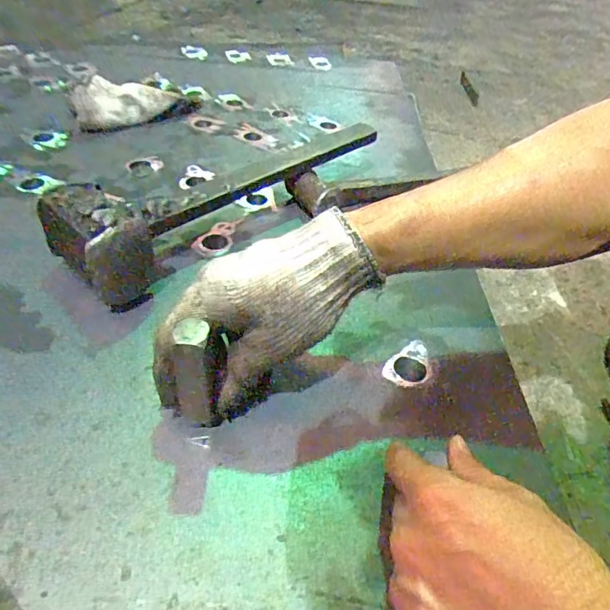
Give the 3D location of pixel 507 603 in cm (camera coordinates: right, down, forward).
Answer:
(7.6, 11.2, 17.8)

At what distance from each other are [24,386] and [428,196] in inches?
11.51

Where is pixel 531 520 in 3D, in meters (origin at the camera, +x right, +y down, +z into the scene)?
(0.093, 0.088, 0.195)

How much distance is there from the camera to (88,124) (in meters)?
0.59

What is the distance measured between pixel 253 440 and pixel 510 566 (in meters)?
0.17

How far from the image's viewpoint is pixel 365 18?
1.76 metres

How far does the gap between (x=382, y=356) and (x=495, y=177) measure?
5.93 inches

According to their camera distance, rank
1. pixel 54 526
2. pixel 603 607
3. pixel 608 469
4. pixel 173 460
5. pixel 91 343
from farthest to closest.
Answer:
1. pixel 608 469
2. pixel 91 343
3. pixel 173 460
4. pixel 54 526
5. pixel 603 607

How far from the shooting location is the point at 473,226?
0.954ft

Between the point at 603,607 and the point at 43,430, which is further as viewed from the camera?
the point at 43,430

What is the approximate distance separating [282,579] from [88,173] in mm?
457

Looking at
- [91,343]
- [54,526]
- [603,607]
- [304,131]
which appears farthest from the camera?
[304,131]

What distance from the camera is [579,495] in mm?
459

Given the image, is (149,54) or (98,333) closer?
(98,333)

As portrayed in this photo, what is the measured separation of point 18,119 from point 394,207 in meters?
0.55

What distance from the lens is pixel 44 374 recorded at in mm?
329

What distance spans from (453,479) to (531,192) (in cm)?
17.6

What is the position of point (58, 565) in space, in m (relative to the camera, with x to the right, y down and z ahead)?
(-0.126, 0.133, 0.244)

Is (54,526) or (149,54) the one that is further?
(149,54)

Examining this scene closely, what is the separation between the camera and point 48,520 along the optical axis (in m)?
0.26

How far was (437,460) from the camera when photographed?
30.4 cm

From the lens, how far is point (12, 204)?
47.4cm

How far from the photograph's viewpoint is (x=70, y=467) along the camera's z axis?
0.28 meters
